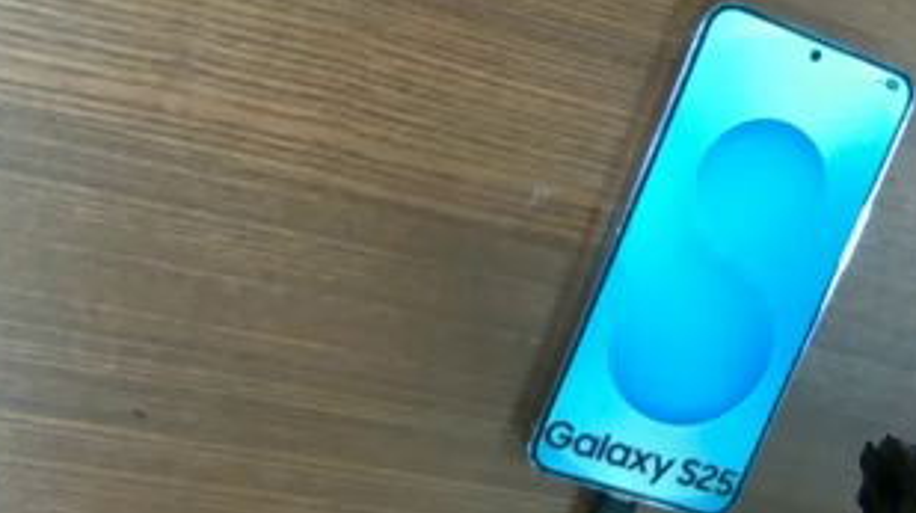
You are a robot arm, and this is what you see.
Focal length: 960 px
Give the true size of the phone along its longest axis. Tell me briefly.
Physically, the phone is about 14.6cm in length.

